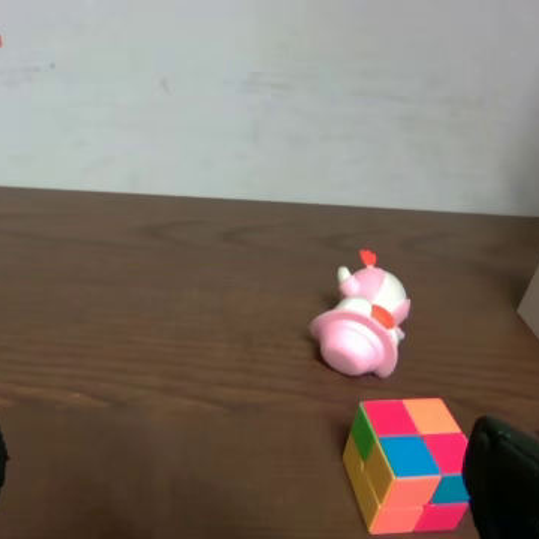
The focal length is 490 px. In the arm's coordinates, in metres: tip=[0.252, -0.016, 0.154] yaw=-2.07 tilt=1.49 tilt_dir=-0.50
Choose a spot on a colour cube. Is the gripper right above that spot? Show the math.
Colour cube: pixel (404, 451)
Going straight down, the gripper lands: below the image
Offset right in the image ~ 0.102 m
Offset up in the image ~ 0.099 m
Image right, in the arm's axes = (cos(yaw), sin(yaw)) = (cos(-2.07), sin(-2.07)) = (-0.479, -0.878)
Image up, in the arm's axes = (-sin(yaw), cos(yaw)) = (0.878, -0.479)
Move = offset right * image right + offset up * image up = 0.102 * (-0.479, -0.878) + 0.099 * (0.878, -0.479) = (0.038, -0.137) m
Target = tip + move = (0.252, -0.016) + (0.038, -0.137) = (0.290, -0.153) m
Length of the move = sqrt(0.038**2 + (-0.137)**2) = 0.142 m
Lined up (within 0.02 m)? 0.142 >= 0.02, so no
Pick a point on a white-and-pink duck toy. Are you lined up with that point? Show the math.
White-and-pink duck toy: pixel (358, 331)
Going straight down, the gripper lands: below the image
Offset right in the image ~ 0.104 m
Offset up in the image ~ 0.206 m
Image right, in the arm's axes = (cos(yaw), sin(yaw)) = (cos(-2.07), sin(-2.07)) = (-0.479, -0.878)
Image up, in the arm's axes = (-sin(yaw), cos(yaw)) = (0.878, -0.479)
Move = offset right * image right + offset up * image up = 0.104 * (-0.479, -0.878) + 0.206 * (0.878, -0.479) = (0.131, -0.190) m
Target = tip + move = (0.252, -0.016) + (0.131, -0.190) = (0.383, -0.206) m
Length of the move = sqrt(0.131**2 + (-0.190)**2) = 0.231 m
Lined up (within 0.02 m)? 0.231 >= 0.02, so no
